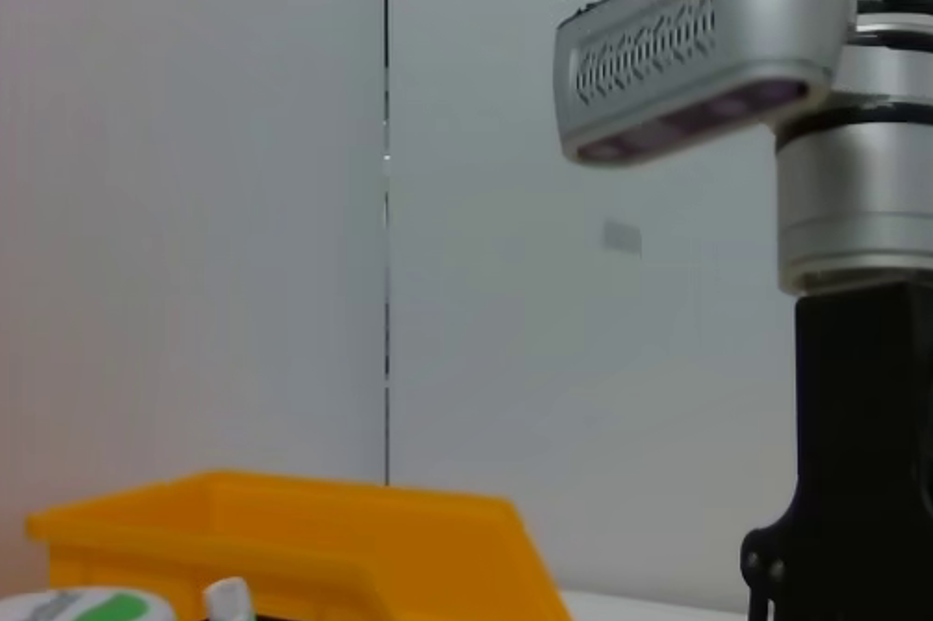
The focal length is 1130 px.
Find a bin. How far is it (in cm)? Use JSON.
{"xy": [290, 551], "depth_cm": 44.5}
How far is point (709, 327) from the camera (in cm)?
80.5
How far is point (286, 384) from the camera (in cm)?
80.0
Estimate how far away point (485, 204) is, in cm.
87.9
